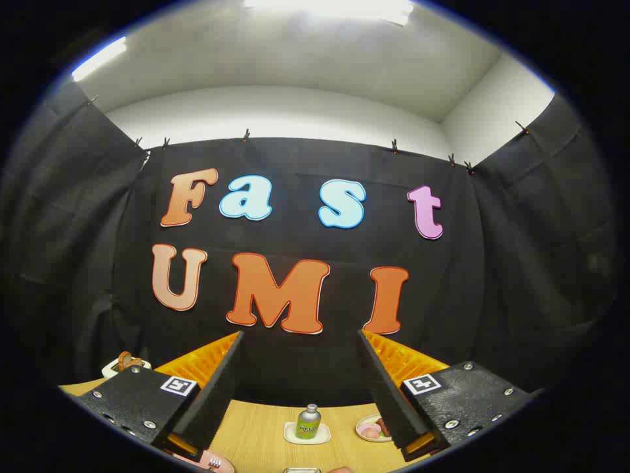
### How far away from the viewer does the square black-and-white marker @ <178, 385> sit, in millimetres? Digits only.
56

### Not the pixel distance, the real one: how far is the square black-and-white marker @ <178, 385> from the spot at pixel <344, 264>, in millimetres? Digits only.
717

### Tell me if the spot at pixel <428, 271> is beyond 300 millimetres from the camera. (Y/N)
Y

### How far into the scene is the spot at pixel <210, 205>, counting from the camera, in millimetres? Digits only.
800

